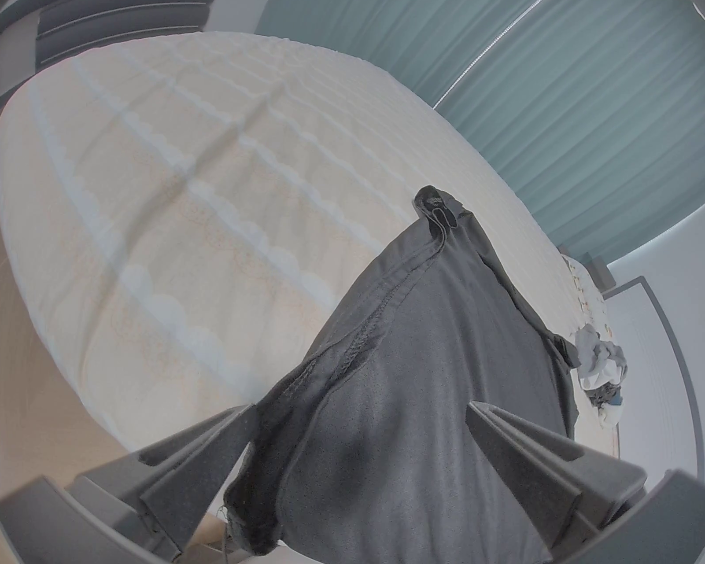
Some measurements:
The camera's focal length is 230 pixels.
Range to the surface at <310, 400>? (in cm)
approximately 11.7 centimeters
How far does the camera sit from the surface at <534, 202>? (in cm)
approximately 126.8 centimeters
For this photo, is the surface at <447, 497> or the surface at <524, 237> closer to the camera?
the surface at <447, 497>
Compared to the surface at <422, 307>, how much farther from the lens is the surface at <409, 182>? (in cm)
approximately 11.5 centimeters
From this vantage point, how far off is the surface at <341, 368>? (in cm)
approximately 13.4 centimeters
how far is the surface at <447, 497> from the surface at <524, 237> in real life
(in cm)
approximately 74.6 centimeters
